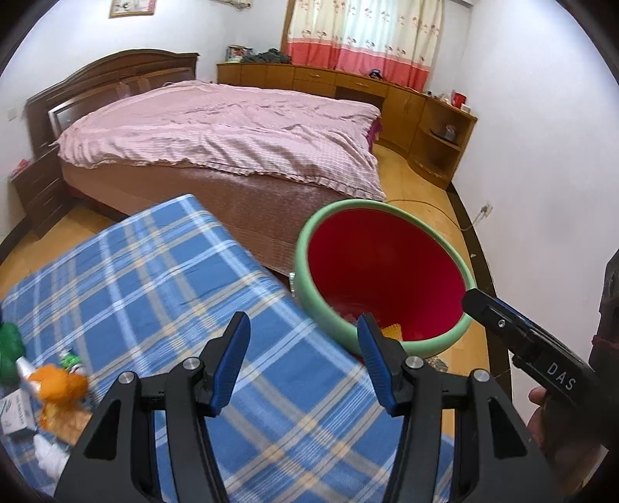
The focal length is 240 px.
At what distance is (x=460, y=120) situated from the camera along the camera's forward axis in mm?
1638

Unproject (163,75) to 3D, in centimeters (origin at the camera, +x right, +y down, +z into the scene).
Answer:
(-147.9, -186.2, 157.1)

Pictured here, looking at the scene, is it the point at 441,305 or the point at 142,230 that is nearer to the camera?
the point at 142,230

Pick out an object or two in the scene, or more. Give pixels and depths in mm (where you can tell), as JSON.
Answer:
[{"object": "small white box", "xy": [16, 412]}, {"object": "bed", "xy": [217, 128], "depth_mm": 793}, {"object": "blue plaid cloth", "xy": [163, 279], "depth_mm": 241}]

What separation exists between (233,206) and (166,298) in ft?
1.70

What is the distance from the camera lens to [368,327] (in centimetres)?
10.2

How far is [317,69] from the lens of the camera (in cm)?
218.5

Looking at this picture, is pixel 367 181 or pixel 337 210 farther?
pixel 367 181

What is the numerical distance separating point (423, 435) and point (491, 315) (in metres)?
0.12

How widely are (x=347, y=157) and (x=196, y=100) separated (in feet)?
4.69

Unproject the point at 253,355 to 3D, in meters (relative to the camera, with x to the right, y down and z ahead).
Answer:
(-0.049, 0.090, 0.201)

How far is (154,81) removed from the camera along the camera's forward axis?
1495mm

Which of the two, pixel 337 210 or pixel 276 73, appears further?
pixel 276 73

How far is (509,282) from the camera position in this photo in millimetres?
845

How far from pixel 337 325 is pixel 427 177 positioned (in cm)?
227.6

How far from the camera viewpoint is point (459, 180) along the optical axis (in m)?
1.70

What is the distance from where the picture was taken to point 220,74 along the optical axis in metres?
2.42

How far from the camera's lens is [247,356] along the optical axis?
199mm
